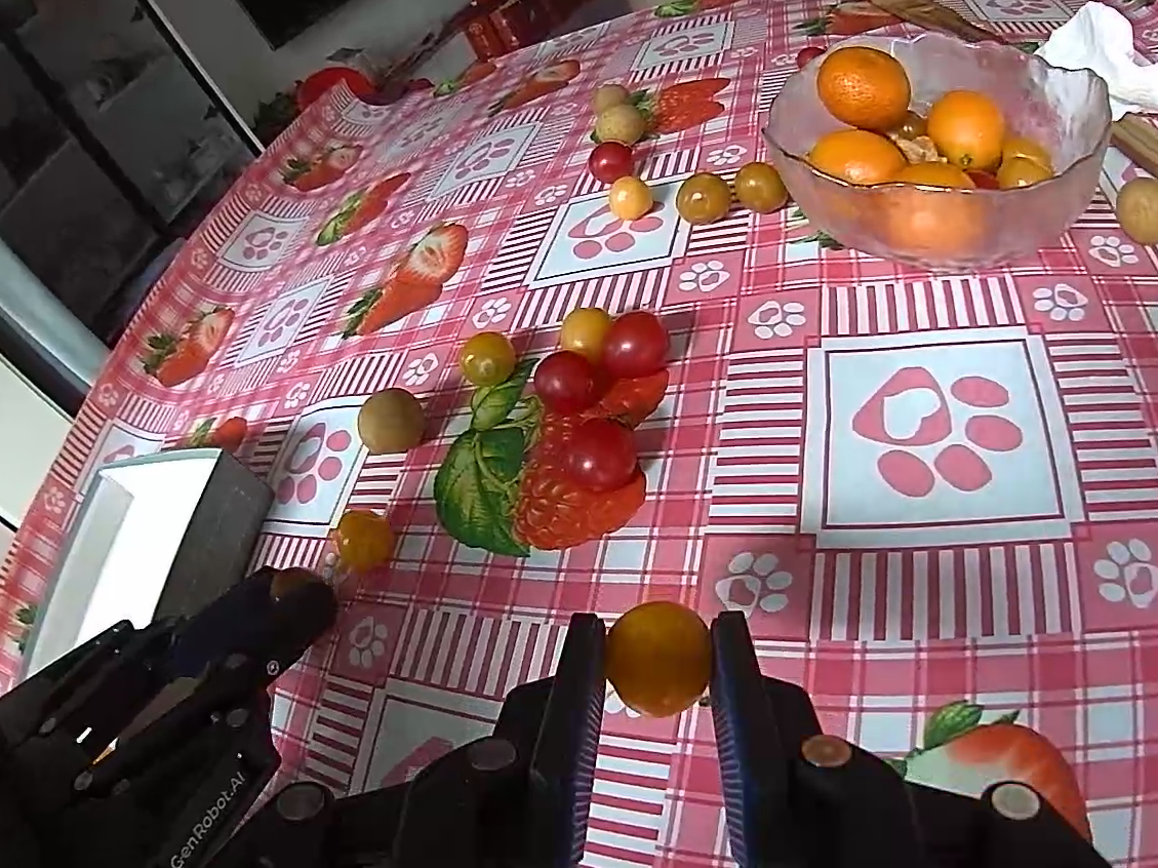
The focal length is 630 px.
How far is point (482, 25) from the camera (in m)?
2.363
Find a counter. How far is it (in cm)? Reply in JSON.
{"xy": [947, 647], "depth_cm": 13.1}
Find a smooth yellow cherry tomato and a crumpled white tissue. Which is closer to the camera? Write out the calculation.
Smooth yellow cherry tomato: at (660, 660), depth ≈ 11.2 cm
Crumpled white tissue: at (1121, 63), depth ≈ 17.4 cm
Depths: 11.2 < 17.4
Closer to the camera: smooth yellow cherry tomato
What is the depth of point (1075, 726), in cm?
10.9
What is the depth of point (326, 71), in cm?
164.3
